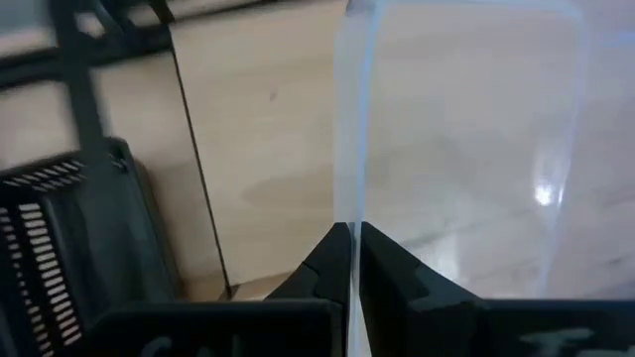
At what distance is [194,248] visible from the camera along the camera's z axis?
0.28 meters

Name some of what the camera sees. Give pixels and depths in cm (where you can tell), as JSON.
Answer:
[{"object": "black basket", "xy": [60, 249], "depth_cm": 26.4}, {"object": "clear basket", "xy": [466, 130]}]

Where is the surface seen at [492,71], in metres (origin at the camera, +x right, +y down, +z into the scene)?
(0.138, -0.088, 0.255)

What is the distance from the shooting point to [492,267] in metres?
0.29

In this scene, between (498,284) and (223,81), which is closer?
(223,81)

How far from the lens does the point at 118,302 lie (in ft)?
0.88

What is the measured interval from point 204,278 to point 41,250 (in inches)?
5.13

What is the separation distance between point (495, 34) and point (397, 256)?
25.6 cm

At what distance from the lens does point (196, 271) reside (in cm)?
27.5

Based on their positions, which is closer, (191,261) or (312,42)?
(312,42)

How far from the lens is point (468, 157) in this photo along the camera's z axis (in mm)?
260

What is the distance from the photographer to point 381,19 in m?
0.25

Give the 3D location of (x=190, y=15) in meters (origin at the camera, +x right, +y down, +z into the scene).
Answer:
(-0.100, -0.128, 0.245)

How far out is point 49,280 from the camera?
257 mm

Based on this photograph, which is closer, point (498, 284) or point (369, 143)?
point (369, 143)

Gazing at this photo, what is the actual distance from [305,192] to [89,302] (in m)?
0.20

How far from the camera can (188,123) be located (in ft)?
0.89

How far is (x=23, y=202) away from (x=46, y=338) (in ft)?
0.35
